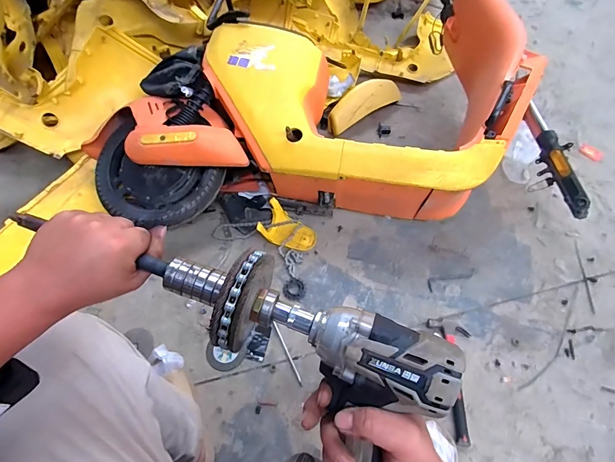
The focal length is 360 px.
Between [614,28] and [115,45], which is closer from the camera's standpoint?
[115,45]

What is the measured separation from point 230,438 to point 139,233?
649 millimetres

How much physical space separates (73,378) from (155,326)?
1.731 feet

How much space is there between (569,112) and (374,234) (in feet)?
3.022

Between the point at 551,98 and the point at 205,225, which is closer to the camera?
the point at 205,225

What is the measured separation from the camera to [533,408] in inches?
32.18

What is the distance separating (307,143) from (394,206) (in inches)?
12.58

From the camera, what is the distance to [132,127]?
104.5cm

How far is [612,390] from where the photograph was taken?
2.730 feet

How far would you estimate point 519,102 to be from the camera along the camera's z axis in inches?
35.80

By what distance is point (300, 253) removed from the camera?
41.12 inches

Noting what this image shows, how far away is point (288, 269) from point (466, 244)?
0.526 m

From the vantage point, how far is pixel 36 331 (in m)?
0.310

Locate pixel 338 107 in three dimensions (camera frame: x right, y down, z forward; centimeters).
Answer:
(10.8, -42.8, 124.3)

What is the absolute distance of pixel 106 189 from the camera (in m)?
1.056

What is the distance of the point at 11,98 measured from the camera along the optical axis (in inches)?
40.60

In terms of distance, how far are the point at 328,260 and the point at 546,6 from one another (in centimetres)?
165.9

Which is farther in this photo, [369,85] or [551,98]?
[551,98]

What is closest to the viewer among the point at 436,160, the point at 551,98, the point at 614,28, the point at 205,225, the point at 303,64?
the point at 436,160

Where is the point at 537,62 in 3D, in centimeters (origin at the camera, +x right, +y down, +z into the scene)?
(58.6, -42.7, 91.5)

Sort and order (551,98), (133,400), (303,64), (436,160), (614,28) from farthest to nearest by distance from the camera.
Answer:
(614,28) > (551,98) > (303,64) > (436,160) > (133,400)

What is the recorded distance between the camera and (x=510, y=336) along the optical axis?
90.3 cm

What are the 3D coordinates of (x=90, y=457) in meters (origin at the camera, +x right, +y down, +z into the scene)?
(-0.238, 0.248, 0.394)
